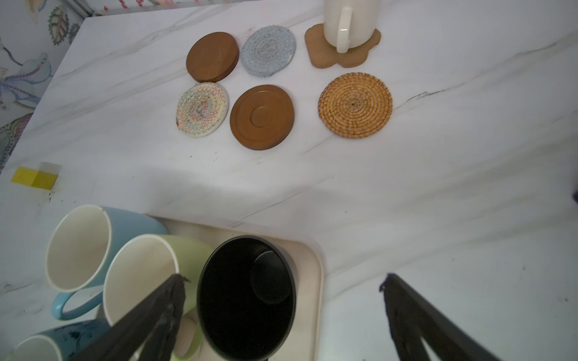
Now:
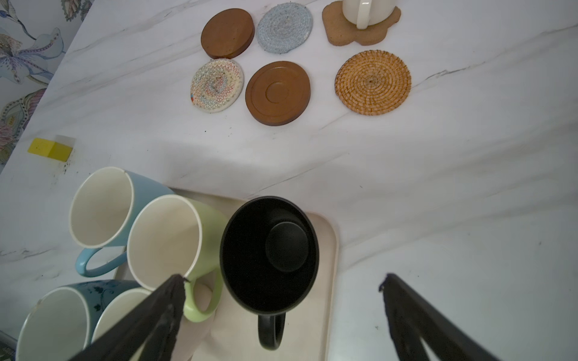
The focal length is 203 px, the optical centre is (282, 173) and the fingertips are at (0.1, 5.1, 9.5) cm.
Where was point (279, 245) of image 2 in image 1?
[265, 274]
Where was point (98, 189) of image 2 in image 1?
[75, 228]
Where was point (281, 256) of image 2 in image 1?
[267, 287]
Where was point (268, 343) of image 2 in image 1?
out of view
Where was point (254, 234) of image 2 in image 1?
[236, 267]
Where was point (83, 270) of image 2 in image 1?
[59, 313]
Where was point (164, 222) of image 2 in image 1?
[143, 260]
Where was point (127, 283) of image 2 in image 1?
[107, 325]
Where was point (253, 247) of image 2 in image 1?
[235, 281]
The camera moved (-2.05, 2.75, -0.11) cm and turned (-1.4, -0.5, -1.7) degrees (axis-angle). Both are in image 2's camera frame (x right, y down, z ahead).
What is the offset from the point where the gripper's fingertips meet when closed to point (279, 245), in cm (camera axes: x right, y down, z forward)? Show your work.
In image 1: (265, 274)
Lens distortion: small
With the camera's turn undone = (265, 274) rotated by (1.4, 0.5, 1.7) degrees = (264, 267)
Parallax in y = 267 − 245 = 22 px
Pixels from centre = 267 − 173 = 94 px
Depth = (focal length × move down − pixels from centre × move ahead) / parallax = (203 × 2.75 − 94 × (-0.11)) / 22 = (558.25 − (-10.34)) / 22 = 568.59 / 22 = 25.8 cm
Right of the camera ≈ -0.3 cm
Down from the camera ≈ 8.5 cm
From the fingertips = (right, down, depth) − fingertips = (-0.3, 8.5, 25.8) − (0.1, 5.1, 9.5) = (-0.4, 3.4, 16.3) cm
Would closing now pinch that exact spot? no
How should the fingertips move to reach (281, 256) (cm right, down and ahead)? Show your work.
In image 1: (267, 287)
Lens distortion: small, but non-square pixels can throw off triangulation
Depth by eye ≈ 26.2 cm
Right of the camera ≈ -0.1 cm
Down from the camera ≈ 10.1 cm
From the fingertips = (right, down, depth) − fingertips = (-0.1, 10.1, 26.2) − (0.1, 5.1, 9.5) = (-0.2, 5.0, 16.7) cm
Would closing now pinch that exact spot? no
